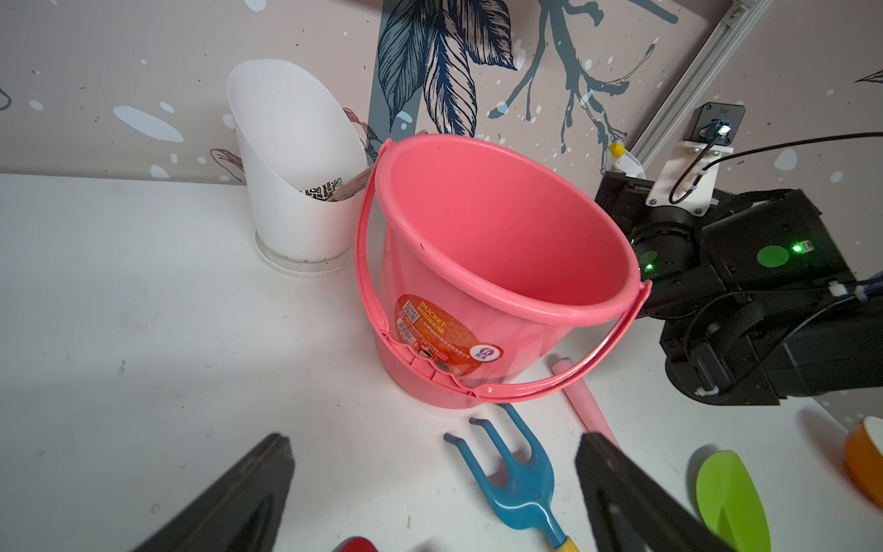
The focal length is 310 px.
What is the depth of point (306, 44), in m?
0.409
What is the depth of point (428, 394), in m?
0.287
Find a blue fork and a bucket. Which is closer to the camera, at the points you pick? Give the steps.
Blue fork: pixel (519, 501), depth: about 24.9 cm
Bucket: pixel (556, 257), depth: about 31.6 cm
Comparison: 24.9 < 31.6
Closer: blue fork
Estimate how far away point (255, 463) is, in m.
0.078
